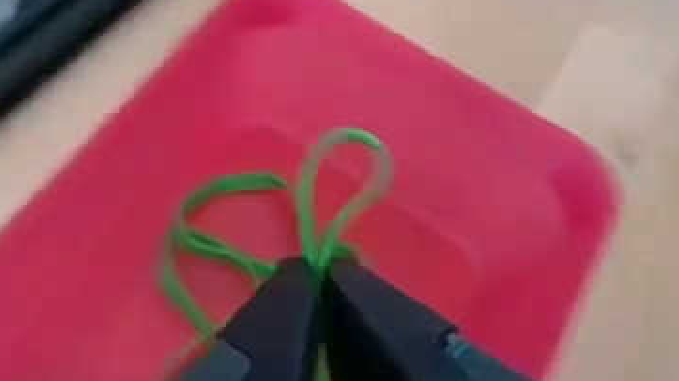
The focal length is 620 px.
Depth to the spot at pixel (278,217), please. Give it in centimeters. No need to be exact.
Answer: approx. 22 cm
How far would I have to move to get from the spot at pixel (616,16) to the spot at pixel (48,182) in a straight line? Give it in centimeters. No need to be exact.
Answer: approx. 27 cm
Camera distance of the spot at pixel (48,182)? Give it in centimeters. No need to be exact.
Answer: approx. 20 cm
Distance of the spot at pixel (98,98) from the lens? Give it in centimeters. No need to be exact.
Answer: approx. 23 cm
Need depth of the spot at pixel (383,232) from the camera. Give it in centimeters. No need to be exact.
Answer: approx. 23 cm
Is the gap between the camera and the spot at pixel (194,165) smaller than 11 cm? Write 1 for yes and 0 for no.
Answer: 0
